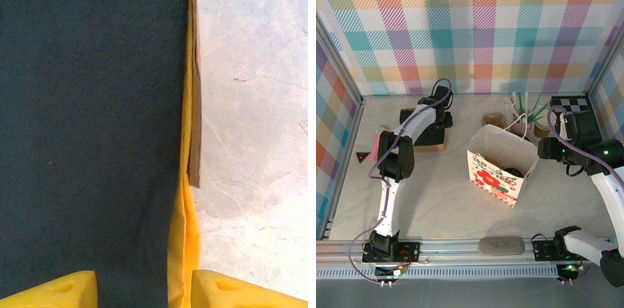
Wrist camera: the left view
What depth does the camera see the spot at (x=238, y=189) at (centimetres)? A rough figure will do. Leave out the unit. 14
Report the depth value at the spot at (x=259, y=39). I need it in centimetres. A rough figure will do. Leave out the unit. 14
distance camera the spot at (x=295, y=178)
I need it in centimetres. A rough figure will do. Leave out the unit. 14
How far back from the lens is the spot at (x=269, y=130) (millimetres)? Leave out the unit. 142
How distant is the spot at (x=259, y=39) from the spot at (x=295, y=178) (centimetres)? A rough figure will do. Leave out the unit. 6
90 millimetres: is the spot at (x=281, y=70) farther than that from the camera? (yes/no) yes
